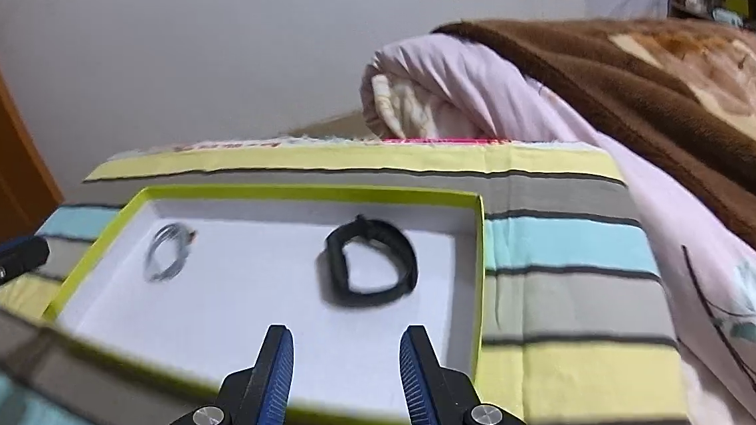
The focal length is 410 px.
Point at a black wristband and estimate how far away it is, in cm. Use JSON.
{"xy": [380, 232], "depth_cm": 26.5}
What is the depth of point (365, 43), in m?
1.236
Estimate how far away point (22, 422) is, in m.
0.203
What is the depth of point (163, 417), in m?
0.204
